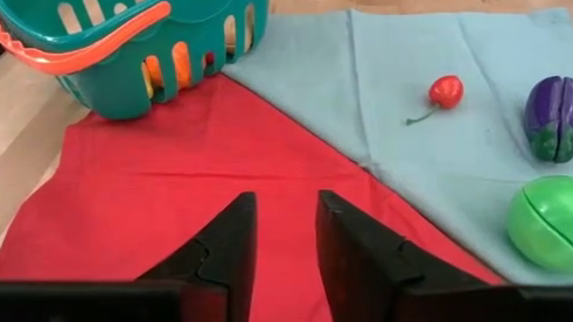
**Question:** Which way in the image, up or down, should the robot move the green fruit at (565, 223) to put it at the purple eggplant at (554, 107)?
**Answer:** up

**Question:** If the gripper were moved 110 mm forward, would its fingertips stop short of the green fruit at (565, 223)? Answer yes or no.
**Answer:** no

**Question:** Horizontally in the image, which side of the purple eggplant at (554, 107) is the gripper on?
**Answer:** left

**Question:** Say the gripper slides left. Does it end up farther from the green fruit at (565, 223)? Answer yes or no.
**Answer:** yes

